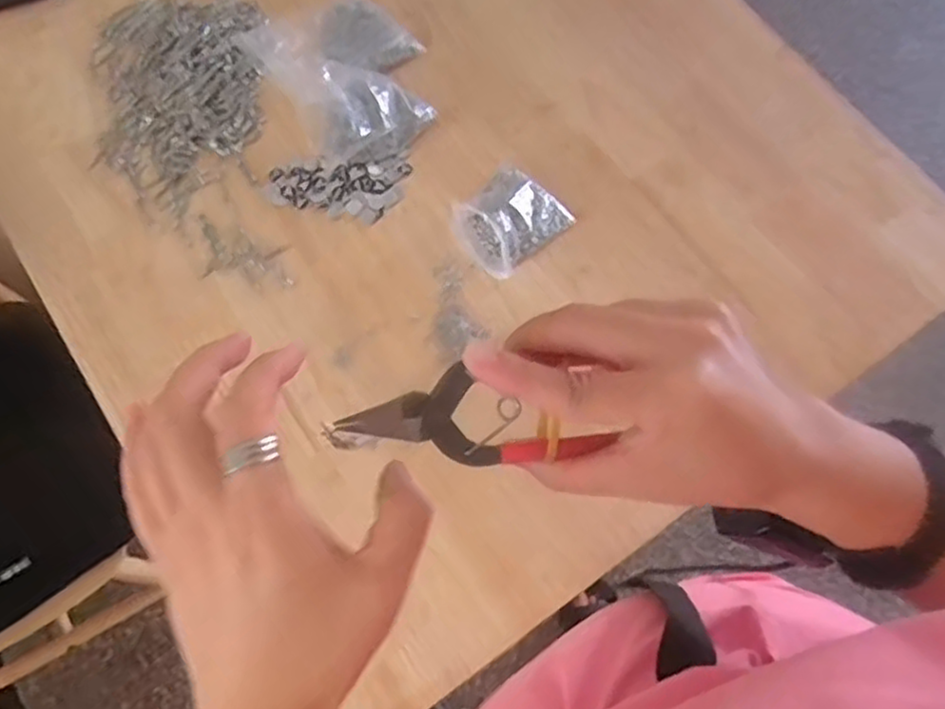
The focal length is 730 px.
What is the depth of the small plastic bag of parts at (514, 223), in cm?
68.6
